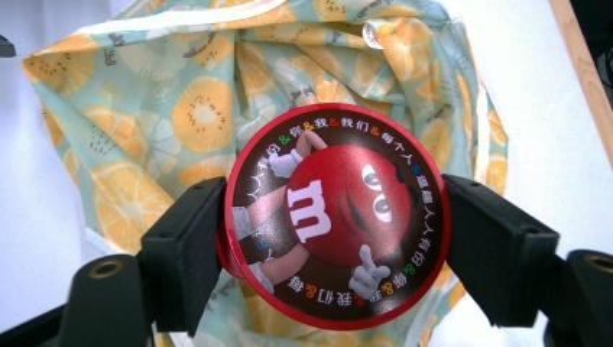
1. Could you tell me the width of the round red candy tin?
2.5 inches.
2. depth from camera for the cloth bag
7.9 inches.
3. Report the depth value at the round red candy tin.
3.4 inches.
